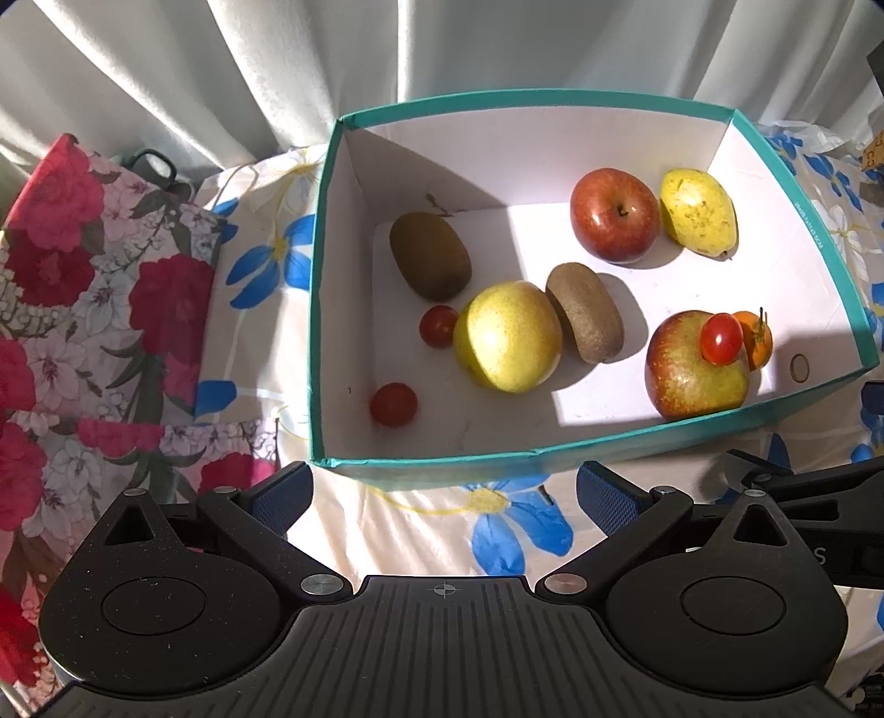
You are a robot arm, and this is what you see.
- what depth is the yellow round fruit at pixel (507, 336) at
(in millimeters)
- approximately 210 millimeters
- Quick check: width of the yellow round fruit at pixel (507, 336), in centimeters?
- approximately 5.9 centimeters
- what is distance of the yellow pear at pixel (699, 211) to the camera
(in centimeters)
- approximately 23.7 centimeters
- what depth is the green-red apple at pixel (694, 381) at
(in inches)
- approximately 7.4 inches
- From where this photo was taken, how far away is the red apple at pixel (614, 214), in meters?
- approximately 0.240 meters
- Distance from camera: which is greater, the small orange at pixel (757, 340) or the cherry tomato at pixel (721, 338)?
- the small orange
